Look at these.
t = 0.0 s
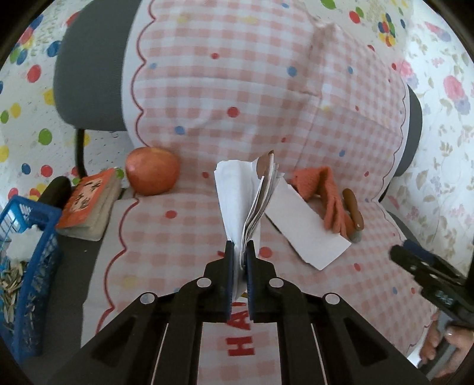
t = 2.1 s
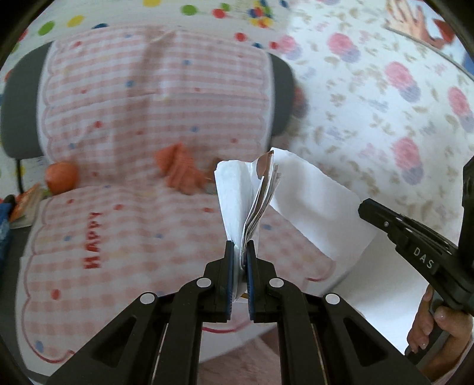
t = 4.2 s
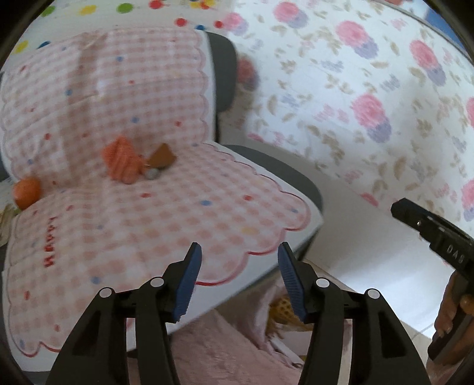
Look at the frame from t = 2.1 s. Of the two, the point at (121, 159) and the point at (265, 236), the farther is the point at (121, 159).
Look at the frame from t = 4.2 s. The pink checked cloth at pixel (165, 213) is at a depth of 25.1 cm.
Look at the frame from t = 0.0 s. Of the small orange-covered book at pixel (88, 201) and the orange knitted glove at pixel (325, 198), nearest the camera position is the small orange-covered book.
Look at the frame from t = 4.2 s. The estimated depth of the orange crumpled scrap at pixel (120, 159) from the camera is 29.3 cm.
